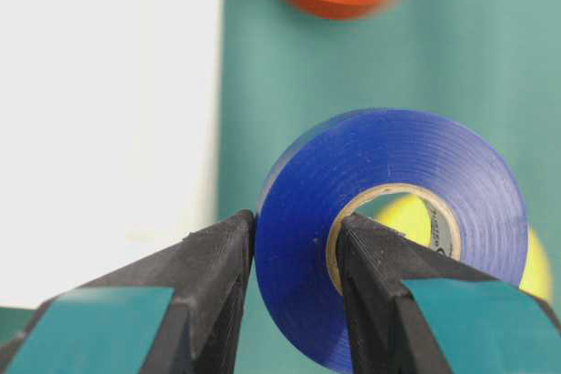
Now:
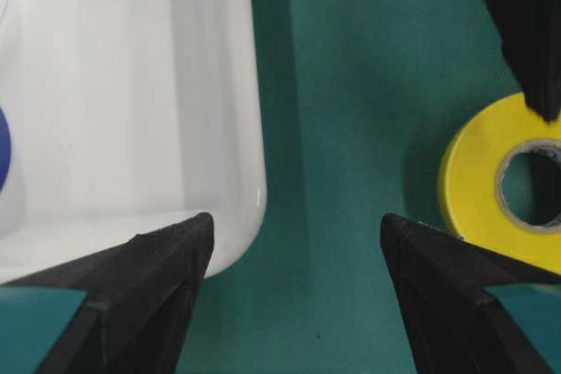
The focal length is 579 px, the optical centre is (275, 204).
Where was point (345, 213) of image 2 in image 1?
hidden
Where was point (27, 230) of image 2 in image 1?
out of view
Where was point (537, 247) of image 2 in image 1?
hidden
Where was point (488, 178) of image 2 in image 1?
hidden
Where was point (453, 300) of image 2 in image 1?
on the gripper
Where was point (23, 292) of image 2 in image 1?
on the gripper
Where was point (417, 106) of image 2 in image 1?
hidden
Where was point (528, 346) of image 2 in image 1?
on the gripper
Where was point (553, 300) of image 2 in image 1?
on the gripper
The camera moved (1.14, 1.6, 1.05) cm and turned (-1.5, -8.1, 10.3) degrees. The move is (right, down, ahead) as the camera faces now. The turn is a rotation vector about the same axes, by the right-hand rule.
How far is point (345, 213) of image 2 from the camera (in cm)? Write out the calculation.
In image 1: hidden, so can't triangulate
Depth by eye ≈ 24.5 cm
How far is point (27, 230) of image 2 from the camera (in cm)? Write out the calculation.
In image 1: out of view, so can't triangulate
Depth by eye ≈ 25.7 cm
